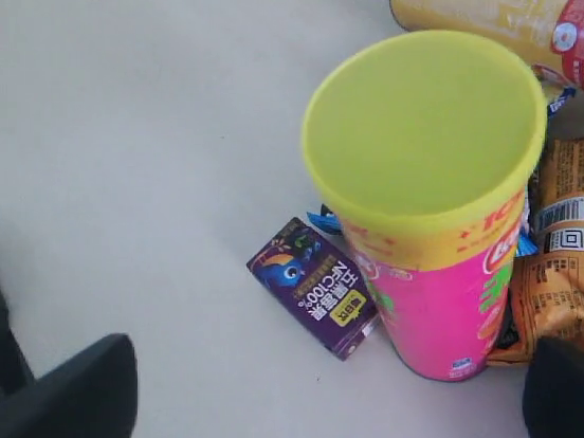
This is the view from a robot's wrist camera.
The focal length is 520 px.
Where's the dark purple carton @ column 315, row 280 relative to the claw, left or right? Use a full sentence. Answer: With respect to the fingers, the dark purple carton @ column 315, row 280 is located on the left.
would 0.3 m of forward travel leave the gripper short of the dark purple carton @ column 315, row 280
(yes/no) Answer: No.
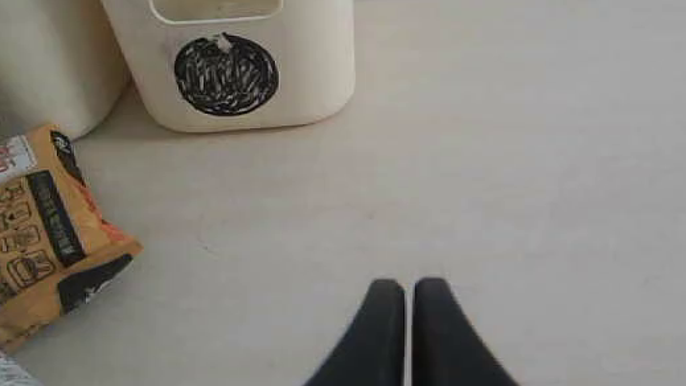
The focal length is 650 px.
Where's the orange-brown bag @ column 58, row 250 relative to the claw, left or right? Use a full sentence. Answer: With respect to the fingers, the orange-brown bag @ column 58, row 250 is located on the left.
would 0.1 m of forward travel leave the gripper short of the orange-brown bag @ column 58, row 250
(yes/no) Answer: Yes.
